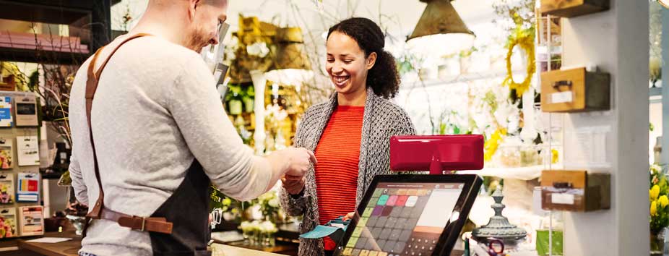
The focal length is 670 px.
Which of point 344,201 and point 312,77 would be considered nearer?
point 344,201

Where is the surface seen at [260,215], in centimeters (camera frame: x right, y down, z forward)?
(-53, 63, 486)

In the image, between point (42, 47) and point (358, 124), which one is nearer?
point (358, 124)

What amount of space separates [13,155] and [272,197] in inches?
69.0

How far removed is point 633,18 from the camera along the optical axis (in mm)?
1644

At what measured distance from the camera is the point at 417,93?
5676 mm

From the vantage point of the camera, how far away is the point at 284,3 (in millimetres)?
6605

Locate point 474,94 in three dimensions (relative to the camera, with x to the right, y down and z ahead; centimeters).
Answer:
(102, -24, 490)

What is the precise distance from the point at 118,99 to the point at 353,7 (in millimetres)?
4205

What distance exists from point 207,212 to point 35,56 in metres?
4.03

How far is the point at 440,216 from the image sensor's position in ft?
4.84

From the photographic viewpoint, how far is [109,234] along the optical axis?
4.93ft

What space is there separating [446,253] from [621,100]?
0.59 meters

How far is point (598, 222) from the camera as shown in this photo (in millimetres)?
1640

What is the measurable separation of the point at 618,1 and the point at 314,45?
3.52m

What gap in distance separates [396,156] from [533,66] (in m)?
2.13

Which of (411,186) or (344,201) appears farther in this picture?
(344,201)

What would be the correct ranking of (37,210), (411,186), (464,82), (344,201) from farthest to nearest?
(464,82), (37,210), (344,201), (411,186)

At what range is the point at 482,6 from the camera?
5.34 meters

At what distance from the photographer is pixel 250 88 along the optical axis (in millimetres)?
6324

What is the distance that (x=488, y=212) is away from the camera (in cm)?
364

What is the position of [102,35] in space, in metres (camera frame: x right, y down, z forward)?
(-1.89, -0.75, 5.48)

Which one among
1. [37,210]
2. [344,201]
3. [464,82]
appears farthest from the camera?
[464,82]
